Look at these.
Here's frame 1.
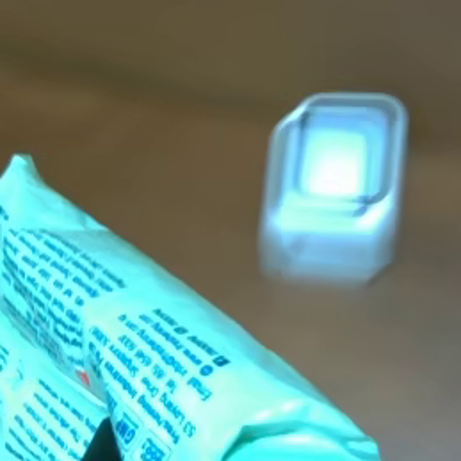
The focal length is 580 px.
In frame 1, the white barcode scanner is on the right.
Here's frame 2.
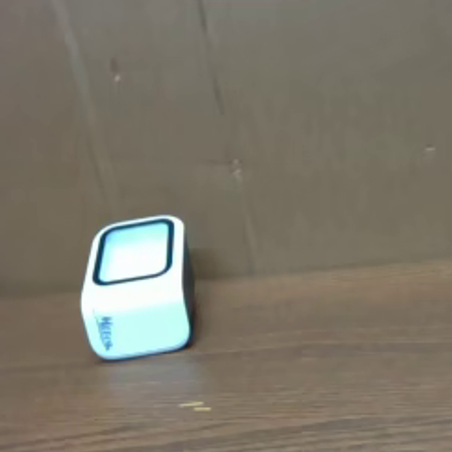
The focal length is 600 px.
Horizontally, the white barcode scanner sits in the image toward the left.
